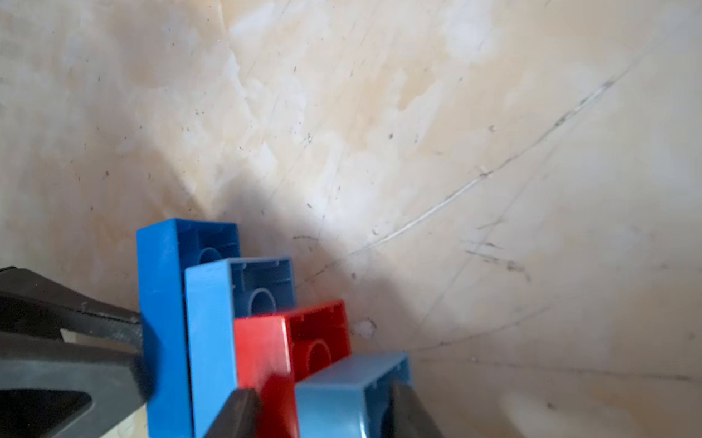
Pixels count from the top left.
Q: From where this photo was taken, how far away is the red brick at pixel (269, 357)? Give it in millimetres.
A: 96 millimetres
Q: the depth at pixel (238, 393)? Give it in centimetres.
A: 8.9 centimetres
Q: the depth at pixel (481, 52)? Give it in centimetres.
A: 10.9 centimetres
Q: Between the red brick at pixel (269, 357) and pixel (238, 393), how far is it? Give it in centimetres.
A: 1.1 centimetres
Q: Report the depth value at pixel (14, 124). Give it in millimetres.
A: 260 millimetres
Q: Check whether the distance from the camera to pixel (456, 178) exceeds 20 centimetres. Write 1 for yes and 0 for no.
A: 0
